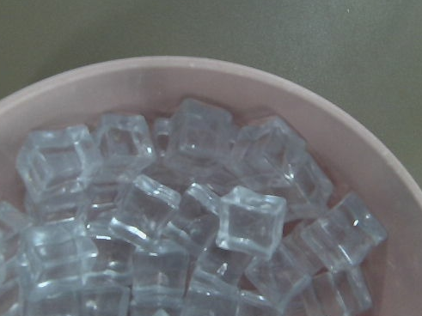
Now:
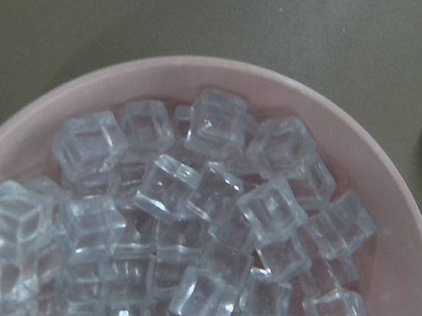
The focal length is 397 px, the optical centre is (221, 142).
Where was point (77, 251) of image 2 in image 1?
[40, 285]
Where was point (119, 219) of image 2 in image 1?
[90, 247]
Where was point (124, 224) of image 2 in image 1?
[95, 253]
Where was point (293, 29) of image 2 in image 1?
[290, 14]
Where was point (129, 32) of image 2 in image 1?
[106, 30]
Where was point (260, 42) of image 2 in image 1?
[253, 31]
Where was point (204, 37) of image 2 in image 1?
[190, 30]
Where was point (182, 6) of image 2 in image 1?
out of view
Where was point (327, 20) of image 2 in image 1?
[328, 0]
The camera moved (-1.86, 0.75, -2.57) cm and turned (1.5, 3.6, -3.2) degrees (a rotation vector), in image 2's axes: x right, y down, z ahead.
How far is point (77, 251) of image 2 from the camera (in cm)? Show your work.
Match in image 1: (40, 285)
Lens distortion: small
With the camera's turn undone = (40, 285) rotated by (-1.5, -3.6, 3.2) degrees = (-1, 290)
Shift in x = -1 - 77 = -78 px
Pixels from centre = -1 - 221 = -222 px
Depth = (focal length × move right - pixels from centre × move ahead) / shift = (397 × (-1.86) - (-222) × (-2.57)) / (-78) = (-738.42 - 570.54) / (-78) = -1308.96 / (-78) = 16.8 cm
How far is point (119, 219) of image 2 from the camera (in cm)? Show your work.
Match in image 1: (90, 247)
Lens distortion: small
With the camera's turn undone = (90, 247) rotated by (-1.5, -3.6, 3.2) degrees = (54, 252)
Shift in x = 54 - 119 = -65 px
Pixels from centre = 54 - 221 = -167 px
Depth = (focal length × move right - pixels from centre × move ahead) / shift = (397 × (-1.86) - (-167) × (-2.57)) / (-65) = (-738.42 - 429.19) / (-65) = -1167.61 / (-65) = 18.0 cm
